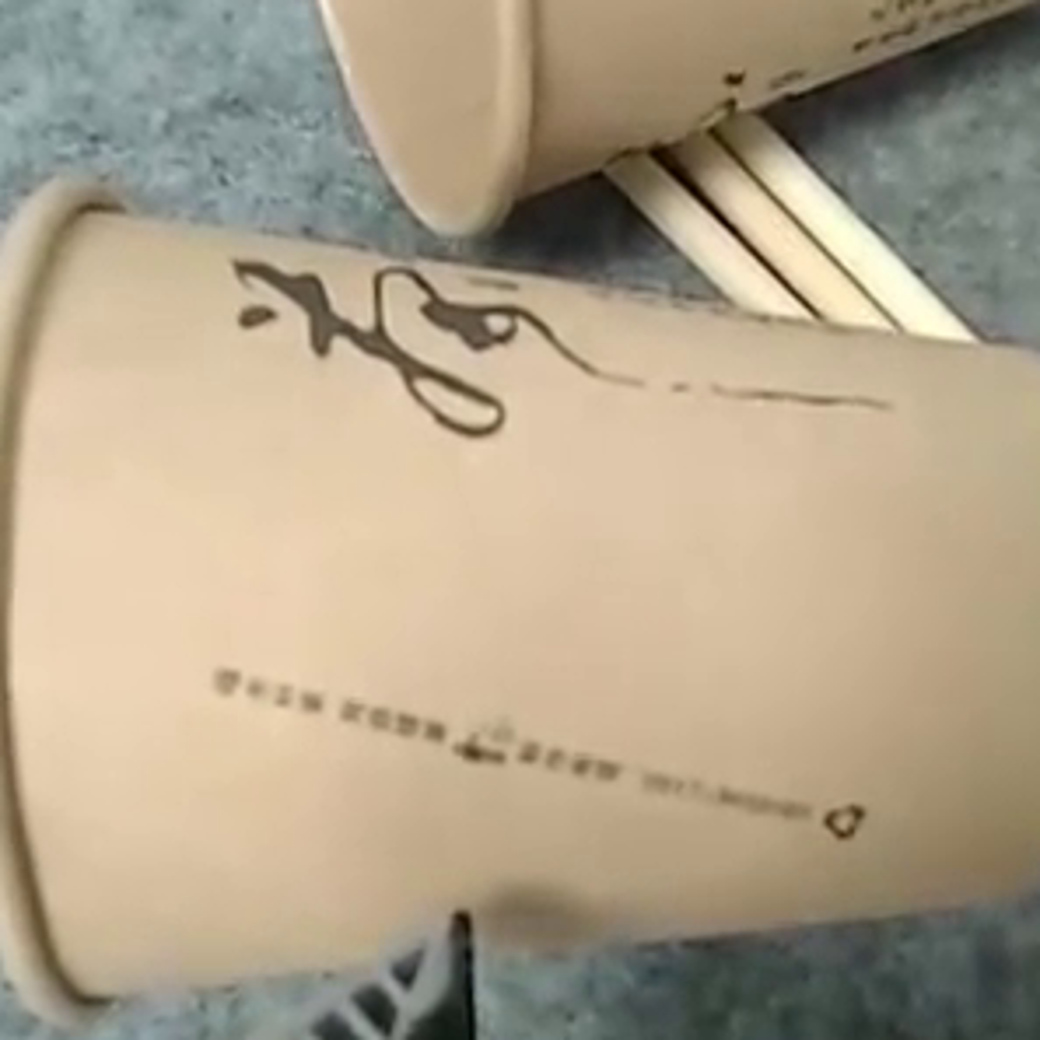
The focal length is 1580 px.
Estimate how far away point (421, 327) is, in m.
0.126
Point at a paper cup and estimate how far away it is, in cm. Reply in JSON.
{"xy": [393, 597], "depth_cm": 11.8}
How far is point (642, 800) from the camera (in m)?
0.126
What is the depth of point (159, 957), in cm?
13.0
